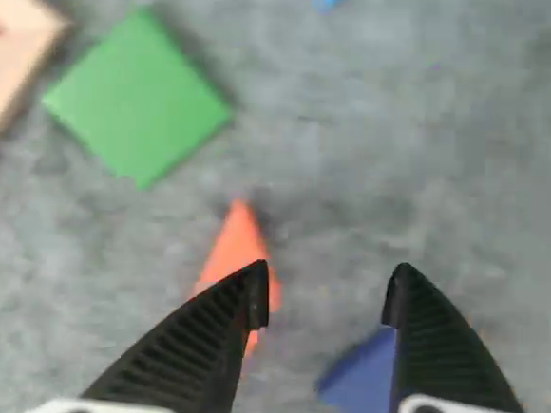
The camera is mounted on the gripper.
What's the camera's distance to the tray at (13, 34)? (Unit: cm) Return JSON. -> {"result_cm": 11.0}
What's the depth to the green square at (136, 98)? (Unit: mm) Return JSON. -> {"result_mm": 115}
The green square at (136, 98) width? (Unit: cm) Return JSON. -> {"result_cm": 3.8}
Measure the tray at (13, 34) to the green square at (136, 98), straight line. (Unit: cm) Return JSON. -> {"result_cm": 3.4}
